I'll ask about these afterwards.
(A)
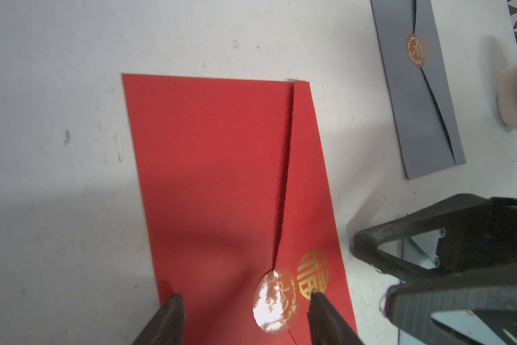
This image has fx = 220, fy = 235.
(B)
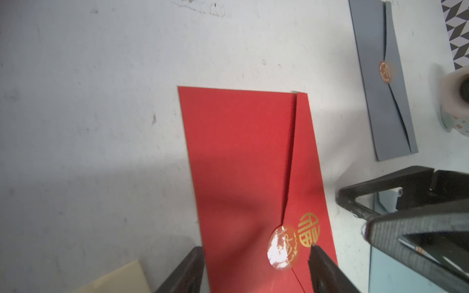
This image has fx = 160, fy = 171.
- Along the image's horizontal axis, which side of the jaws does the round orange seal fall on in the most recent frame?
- Right.
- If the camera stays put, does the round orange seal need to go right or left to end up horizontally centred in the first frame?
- Left.
